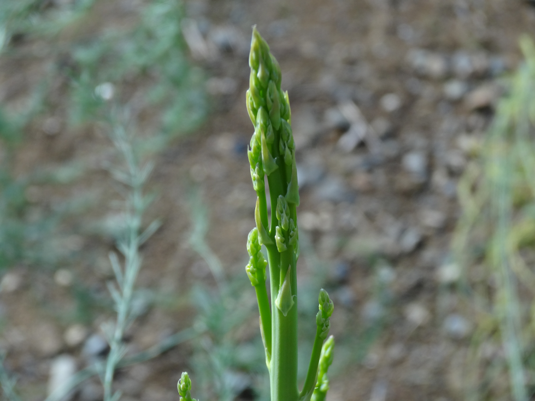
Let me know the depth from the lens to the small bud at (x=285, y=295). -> Approximately 28.4 centimeters
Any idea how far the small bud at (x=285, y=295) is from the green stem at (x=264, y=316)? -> Approximately 2.4 centimeters
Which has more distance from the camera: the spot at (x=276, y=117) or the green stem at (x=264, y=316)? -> The green stem at (x=264, y=316)
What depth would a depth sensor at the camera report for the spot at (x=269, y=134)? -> Approximately 26.5 centimeters
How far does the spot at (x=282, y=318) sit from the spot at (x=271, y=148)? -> Approximately 6.6 centimeters
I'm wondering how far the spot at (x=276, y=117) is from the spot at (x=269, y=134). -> Approximately 0.7 centimeters
